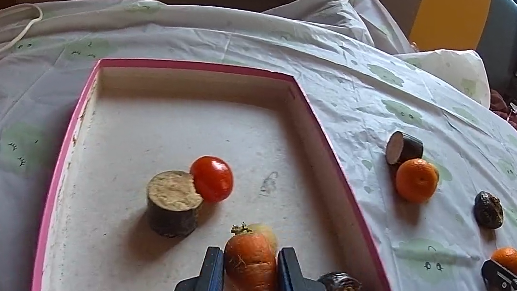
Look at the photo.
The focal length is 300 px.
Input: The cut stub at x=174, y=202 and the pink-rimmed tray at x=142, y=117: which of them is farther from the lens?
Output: pink-rimmed tray
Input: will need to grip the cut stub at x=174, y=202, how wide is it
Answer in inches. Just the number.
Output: 1.2
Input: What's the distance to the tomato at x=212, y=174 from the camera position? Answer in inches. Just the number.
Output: 7.2
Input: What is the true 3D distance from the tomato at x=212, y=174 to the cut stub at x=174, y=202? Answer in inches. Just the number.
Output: 1.3
